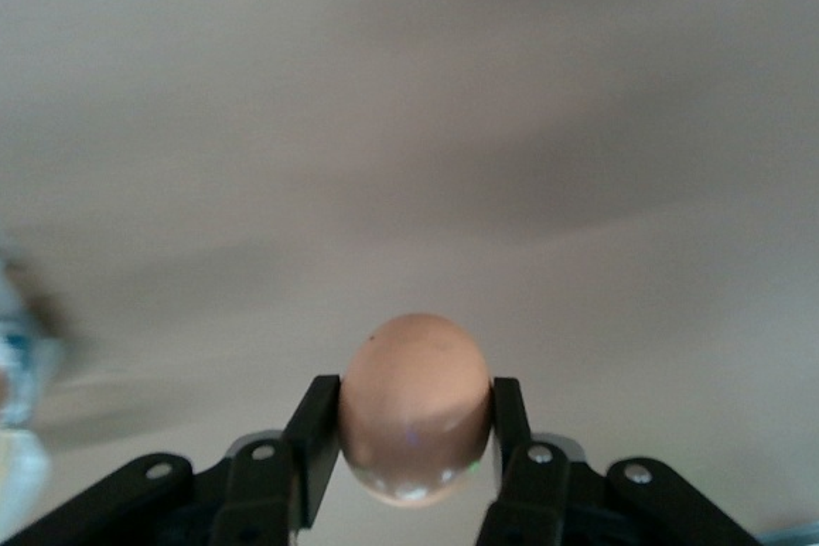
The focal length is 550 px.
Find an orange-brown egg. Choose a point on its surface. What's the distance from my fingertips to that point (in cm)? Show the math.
Where the fingertips would meet: pixel (418, 408), depth ≈ 16.4 cm
Orange-brown egg: pixel (416, 405), depth ≈ 14.1 cm
Ahead = object depth - fingertip depth = 14.1 - 16.4 = -2.3 cm
Right of the fingertips ≈ 0.1 cm
Down from the fingertips ≈ -0.9 cm
Distance = sqrt(ahead^2 + right^2 + down^2) = sqrt((-2.3)^2 + 0.1^2 + (-0.9)^2) = 2.5 cm
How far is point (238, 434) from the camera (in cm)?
35.2
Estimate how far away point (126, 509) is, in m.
0.098
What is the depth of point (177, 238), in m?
0.283
